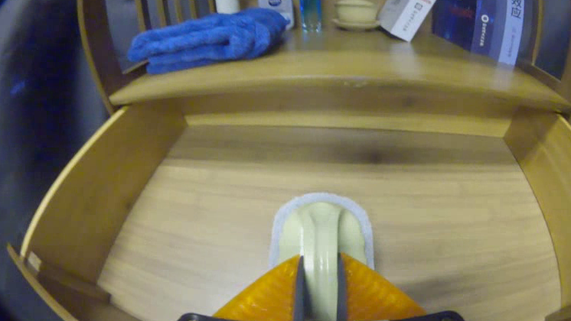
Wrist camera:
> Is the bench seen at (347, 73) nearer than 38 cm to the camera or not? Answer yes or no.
yes
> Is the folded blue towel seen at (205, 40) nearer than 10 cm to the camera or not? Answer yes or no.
no
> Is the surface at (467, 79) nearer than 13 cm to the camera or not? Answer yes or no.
no
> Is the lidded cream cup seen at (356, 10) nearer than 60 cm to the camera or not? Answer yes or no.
yes
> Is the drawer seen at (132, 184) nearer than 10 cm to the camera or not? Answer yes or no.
no
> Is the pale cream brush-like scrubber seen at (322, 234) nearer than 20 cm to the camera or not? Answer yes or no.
yes
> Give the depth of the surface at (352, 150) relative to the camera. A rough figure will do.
I'd say 29 cm.
